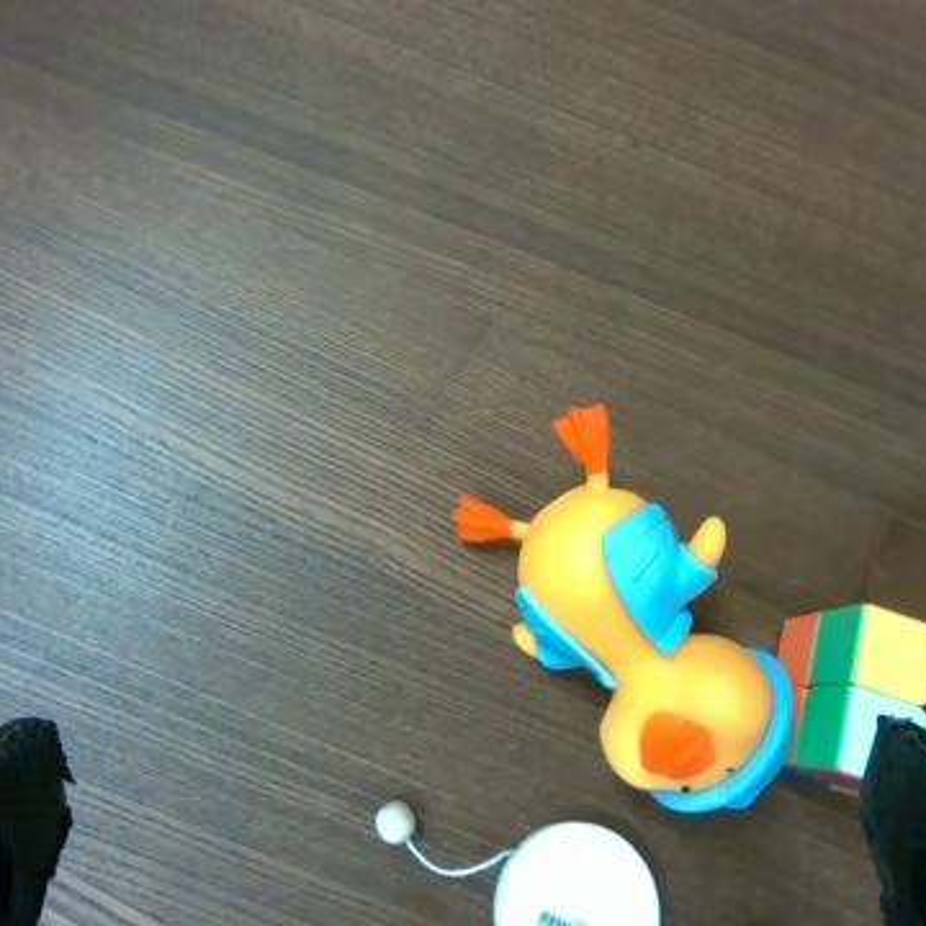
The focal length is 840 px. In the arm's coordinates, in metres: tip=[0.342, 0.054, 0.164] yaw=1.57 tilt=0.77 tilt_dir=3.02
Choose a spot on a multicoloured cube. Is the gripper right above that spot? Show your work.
Multicoloured cube: pixel (875, 667)
Spot straight below the gripper: (398, 741)
Error right in the image: about 0.134 m
Error up in the image: about 0.022 m
Image right, in the arm's axes = (cos(yaw), sin(yaw)) = (cos(1.57), sin(1.57)) = (0.001, 1.000)
Image up, in the arm's axes = (-sin(yaw), cos(yaw)) = (-1.000, 0.001)
Move = error right * image right + error up * image up = 0.134 * (0.001, 1.000) + 0.022 * (-1.000, 0.001) = (-0.022, 0.134) m
Goal = tip + move = (0.342, 0.054) + (-0.022, 0.134) = (0.320, 0.188) m
Distance to move = sqrt((-0.022)^2 + 0.134^2) = 0.136 m
Lined up (within 0.02 m)? 0.136 >= 0.02, so no
